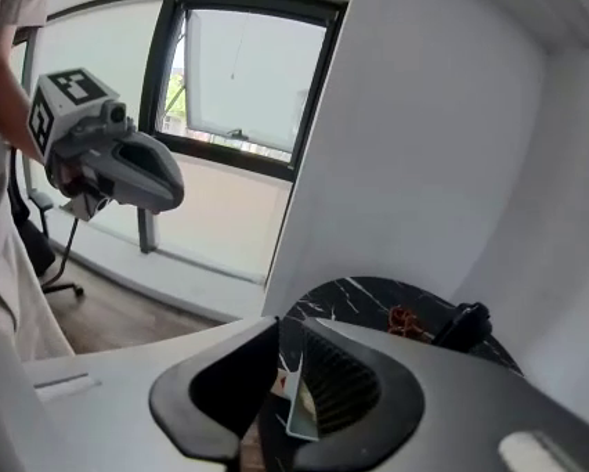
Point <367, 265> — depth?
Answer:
It's 0.958 m away.
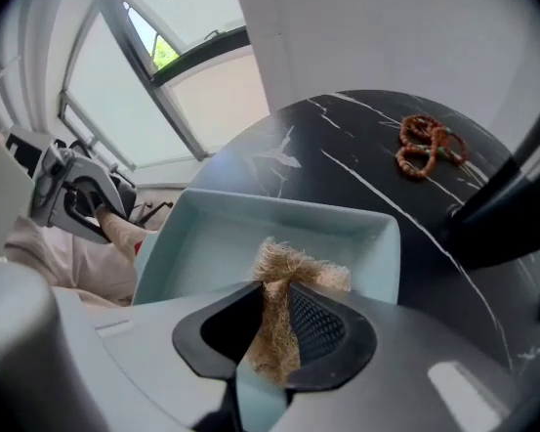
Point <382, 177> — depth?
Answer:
It's 0.135 m away.
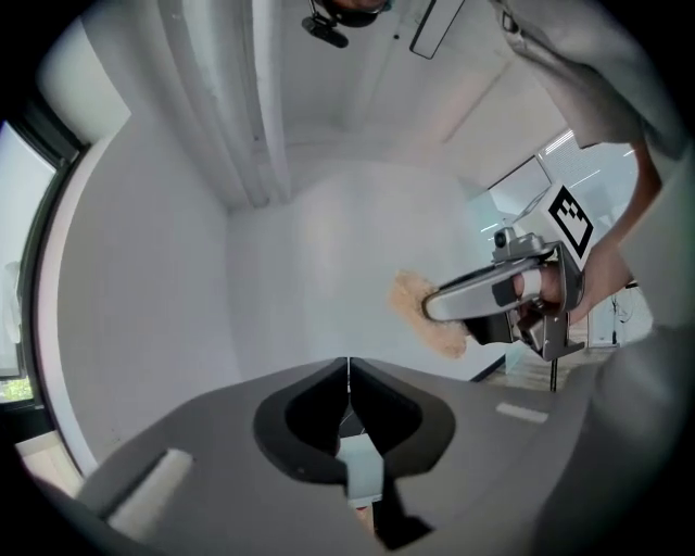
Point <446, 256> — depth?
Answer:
It's 1.205 m away.
